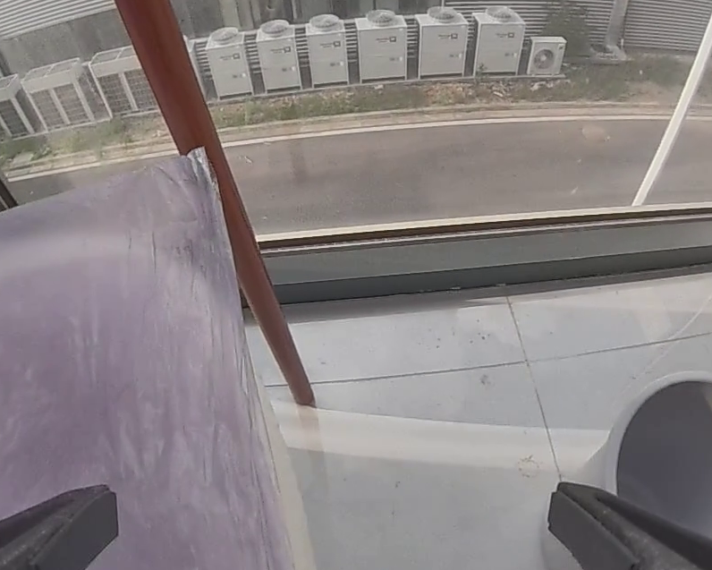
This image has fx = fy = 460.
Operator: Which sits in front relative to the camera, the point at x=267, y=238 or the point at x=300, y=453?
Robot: The point at x=300, y=453, by the look of it.
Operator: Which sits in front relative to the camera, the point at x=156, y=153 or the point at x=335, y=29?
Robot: The point at x=335, y=29, by the look of it.
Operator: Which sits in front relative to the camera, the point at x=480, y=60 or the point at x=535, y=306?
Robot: The point at x=480, y=60, by the look of it.
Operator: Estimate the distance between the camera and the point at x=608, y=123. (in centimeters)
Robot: The camera is 59.8 centimeters from the point at x=608, y=123.
